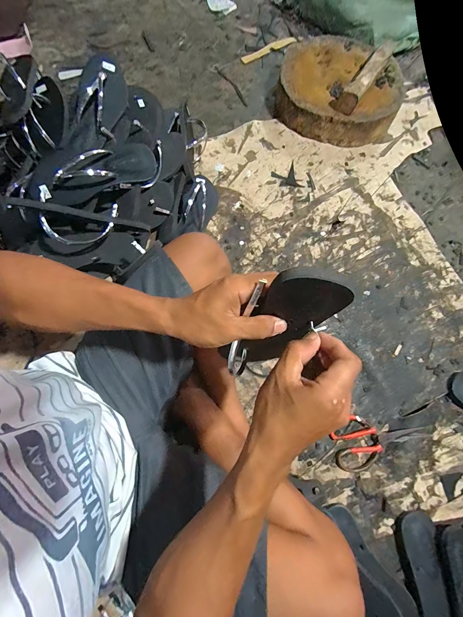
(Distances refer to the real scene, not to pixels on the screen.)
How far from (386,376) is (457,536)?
30.8 centimetres

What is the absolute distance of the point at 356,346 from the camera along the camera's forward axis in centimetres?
63.3

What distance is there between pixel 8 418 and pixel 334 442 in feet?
1.91

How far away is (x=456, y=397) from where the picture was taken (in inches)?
23.64

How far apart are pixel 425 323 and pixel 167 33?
1.24 m

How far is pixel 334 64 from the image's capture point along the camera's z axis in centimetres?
81.0

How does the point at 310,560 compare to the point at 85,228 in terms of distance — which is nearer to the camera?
the point at 310,560

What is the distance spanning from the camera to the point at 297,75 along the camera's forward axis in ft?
2.56

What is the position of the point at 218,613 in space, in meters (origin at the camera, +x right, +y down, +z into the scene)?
(-0.012, 0.277, 0.247)

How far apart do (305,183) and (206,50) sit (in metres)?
0.65

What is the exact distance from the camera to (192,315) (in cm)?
27.7

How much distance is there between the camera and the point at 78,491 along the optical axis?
255 mm

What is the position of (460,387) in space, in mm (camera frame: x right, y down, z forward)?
(508, 175, 605)

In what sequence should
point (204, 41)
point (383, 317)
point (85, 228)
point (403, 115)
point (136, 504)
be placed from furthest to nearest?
point (204, 41), point (403, 115), point (383, 317), point (85, 228), point (136, 504)

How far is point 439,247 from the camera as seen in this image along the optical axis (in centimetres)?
71.3

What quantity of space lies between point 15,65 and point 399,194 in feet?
3.26

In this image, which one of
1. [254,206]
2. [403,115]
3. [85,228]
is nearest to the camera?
[85,228]

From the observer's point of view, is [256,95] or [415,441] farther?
[256,95]

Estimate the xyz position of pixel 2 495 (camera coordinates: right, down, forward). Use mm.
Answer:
(-152, 124, 181)

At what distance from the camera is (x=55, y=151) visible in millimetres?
597

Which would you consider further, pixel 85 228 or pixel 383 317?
pixel 383 317

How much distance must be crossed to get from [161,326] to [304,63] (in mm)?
944

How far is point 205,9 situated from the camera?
3.240ft
